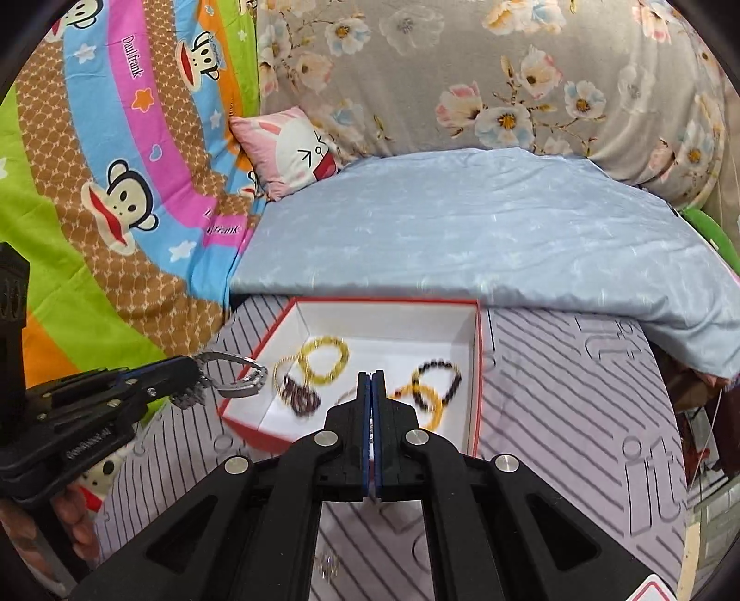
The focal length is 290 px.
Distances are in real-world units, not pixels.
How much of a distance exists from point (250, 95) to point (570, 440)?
4.025ft

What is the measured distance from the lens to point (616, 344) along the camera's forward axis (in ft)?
0.89

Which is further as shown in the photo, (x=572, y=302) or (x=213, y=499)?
(x=572, y=302)

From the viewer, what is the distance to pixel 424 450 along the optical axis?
70 millimetres

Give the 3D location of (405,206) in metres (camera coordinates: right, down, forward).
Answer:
(0.078, -0.238, 0.618)

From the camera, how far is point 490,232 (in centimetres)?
46.7

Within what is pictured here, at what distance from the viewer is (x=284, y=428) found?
11.19 inches

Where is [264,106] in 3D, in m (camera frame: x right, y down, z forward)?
(-0.406, -0.780, 0.829)

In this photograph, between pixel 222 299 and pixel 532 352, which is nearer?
pixel 532 352

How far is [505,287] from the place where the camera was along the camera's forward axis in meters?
0.35

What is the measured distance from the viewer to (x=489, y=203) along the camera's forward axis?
1.880ft

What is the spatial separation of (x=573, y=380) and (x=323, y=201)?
71.5cm

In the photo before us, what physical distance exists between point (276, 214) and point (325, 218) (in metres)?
0.20

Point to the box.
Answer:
(476, 370)

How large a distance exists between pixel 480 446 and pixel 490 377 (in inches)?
3.27

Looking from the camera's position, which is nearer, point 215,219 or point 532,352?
point 532,352

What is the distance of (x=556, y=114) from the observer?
2.198 feet

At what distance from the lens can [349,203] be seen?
0.70 metres
